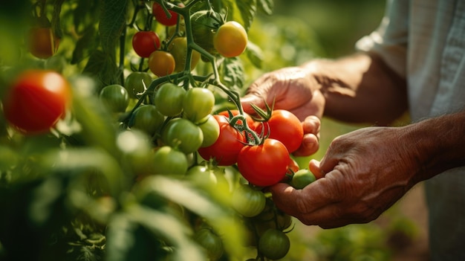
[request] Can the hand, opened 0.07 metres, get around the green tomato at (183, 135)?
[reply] Yes.
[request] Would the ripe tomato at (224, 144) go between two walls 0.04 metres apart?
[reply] No.
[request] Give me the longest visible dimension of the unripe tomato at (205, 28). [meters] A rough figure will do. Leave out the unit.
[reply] 0.05
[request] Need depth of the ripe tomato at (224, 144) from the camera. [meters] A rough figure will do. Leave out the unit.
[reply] 0.90
